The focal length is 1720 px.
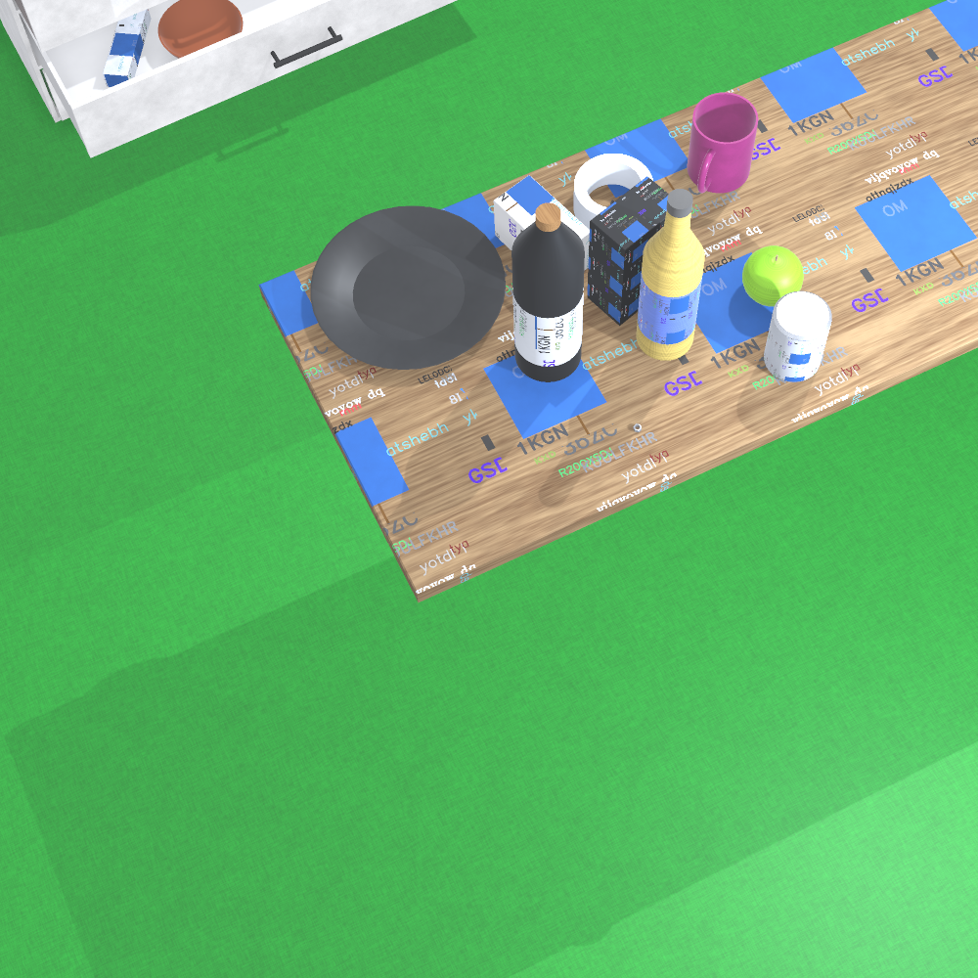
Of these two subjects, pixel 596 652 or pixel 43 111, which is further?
pixel 43 111

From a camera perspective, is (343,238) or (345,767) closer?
(343,238)

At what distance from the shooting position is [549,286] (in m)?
2.058

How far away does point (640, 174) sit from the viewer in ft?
7.703

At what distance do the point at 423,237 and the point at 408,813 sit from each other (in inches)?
36.16

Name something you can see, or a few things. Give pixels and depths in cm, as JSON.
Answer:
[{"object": "bottle", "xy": [548, 296], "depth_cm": 207.9}, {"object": "can", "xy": [797, 335], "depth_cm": 215.2}]

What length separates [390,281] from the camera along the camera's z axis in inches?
91.89

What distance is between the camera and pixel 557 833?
105.41 inches

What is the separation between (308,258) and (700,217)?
3.365 ft

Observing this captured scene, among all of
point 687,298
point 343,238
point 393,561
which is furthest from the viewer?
point 393,561

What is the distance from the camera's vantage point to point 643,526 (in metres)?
2.913

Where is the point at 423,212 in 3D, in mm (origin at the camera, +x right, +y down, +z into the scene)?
(-89, -379, 2366)

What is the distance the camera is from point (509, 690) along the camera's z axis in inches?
109.71

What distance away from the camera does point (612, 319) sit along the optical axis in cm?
229.8

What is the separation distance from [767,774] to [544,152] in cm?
127.2

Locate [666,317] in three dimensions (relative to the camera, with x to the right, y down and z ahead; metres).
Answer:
(0.224, -0.217, 2.176)

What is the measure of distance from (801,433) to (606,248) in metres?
0.923

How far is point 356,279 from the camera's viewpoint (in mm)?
2337
